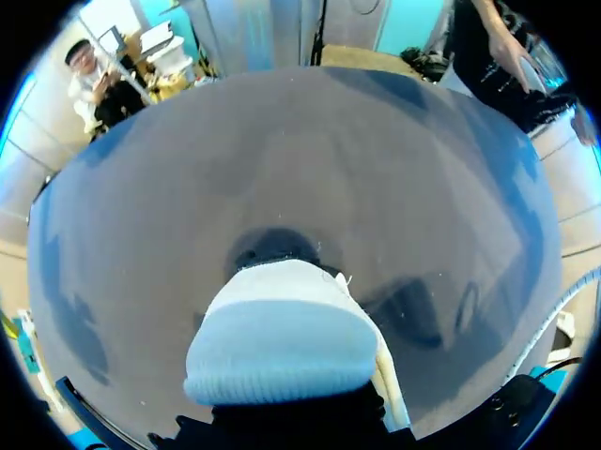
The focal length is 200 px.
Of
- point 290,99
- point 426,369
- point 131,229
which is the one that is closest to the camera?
point 426,369

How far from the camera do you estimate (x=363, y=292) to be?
5.60 inches

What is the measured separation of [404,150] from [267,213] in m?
0.150

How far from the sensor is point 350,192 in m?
0.160

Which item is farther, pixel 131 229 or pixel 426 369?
pixel 131 229

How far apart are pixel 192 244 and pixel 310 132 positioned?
0.478 feet

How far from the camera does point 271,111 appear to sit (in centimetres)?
18.0

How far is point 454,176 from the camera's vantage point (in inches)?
6.61

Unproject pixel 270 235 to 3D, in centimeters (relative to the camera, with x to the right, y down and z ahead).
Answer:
(-2.2, 0.5, 15.1)

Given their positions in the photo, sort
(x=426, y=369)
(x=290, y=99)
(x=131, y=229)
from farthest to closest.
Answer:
(x=290, y=99) → (x=131, y=229) → (x=426, y=369)

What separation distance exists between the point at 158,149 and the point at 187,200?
89mm

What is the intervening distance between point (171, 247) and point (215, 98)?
17.7 cm

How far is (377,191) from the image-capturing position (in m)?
0.160

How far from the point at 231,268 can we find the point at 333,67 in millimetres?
279

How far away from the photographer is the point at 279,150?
0.551 feet

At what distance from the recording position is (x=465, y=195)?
163mm

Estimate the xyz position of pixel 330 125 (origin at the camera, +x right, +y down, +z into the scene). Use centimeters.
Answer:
(3.1, -10.3, 17.6)

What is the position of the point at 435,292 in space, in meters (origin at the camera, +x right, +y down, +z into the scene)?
(0.123, 0.057, 0.142)

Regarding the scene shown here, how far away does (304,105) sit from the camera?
182 mm

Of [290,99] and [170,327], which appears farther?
[290,99]

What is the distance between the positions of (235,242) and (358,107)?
0.189 metres

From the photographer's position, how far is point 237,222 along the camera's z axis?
0.502 feet
